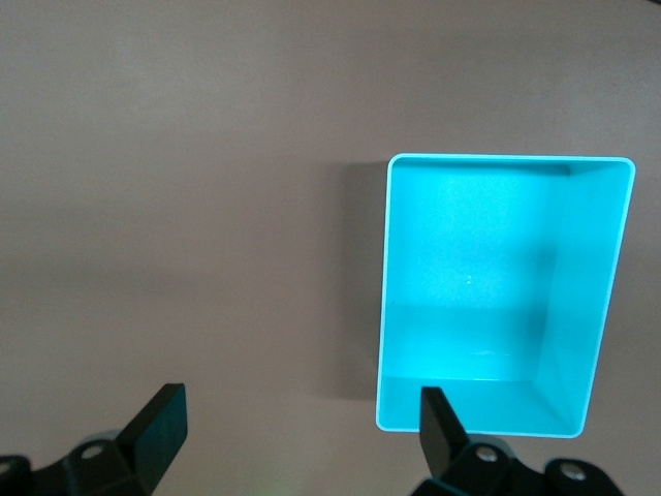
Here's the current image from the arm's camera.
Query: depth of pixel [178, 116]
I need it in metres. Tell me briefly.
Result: Roughly 0.497 m from the viewpoint.
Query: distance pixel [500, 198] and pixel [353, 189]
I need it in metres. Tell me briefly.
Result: 0.182 m or so.
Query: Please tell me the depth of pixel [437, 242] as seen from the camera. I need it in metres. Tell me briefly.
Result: Somewhere near 0.510 m.
